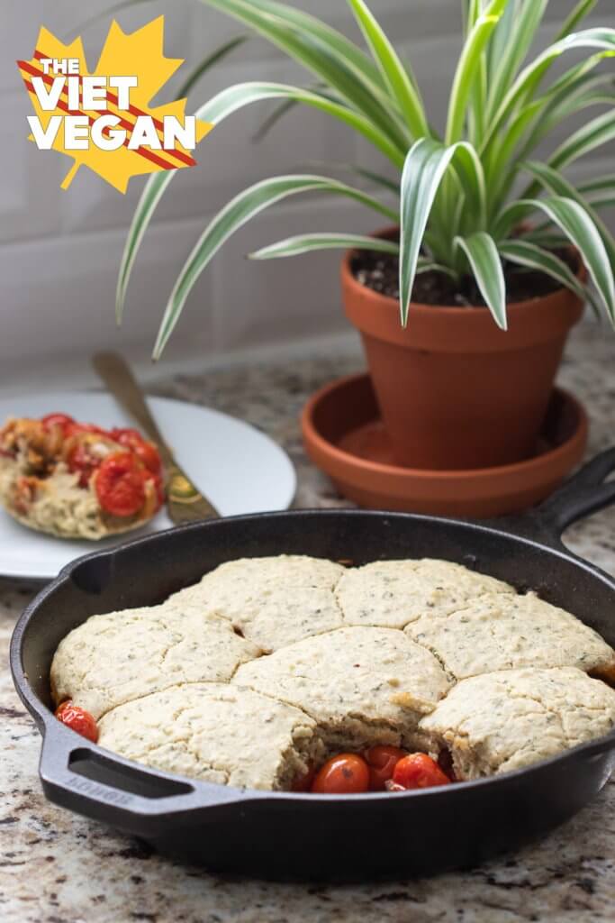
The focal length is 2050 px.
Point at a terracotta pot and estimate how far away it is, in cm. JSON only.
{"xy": [461, 374], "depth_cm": 124.0}
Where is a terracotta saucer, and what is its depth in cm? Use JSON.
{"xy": [431, 491], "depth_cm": 125.4}
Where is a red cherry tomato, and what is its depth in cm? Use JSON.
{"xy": [121, 485], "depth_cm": 121.7}
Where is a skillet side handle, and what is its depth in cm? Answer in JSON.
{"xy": [118, 785], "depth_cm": 96.1}
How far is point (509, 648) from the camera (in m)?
1.050
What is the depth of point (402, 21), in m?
1.424
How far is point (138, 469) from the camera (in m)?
1.234
